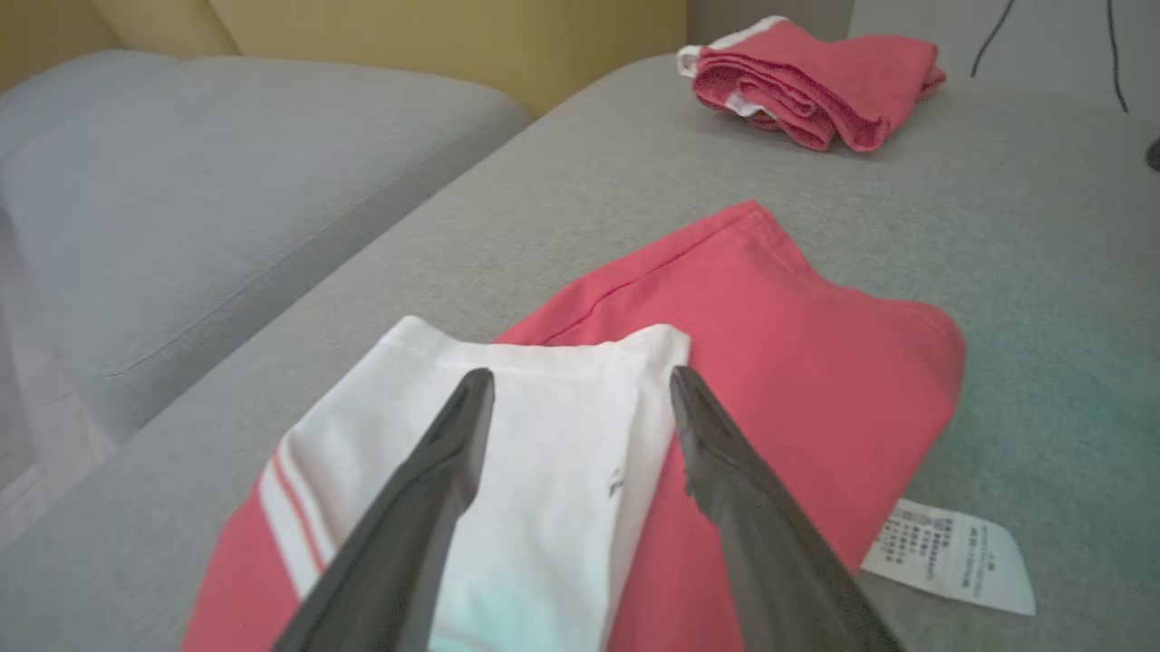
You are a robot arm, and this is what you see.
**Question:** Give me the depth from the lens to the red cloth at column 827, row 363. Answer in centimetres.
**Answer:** 14.8 centimetres

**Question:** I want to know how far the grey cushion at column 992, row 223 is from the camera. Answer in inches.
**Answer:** 9.0 inches

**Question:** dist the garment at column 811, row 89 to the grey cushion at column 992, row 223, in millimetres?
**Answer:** 126 millimetres

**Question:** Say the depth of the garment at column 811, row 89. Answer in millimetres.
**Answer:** 263 millimetres

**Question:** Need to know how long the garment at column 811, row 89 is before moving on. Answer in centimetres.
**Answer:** 15.7 centimetres

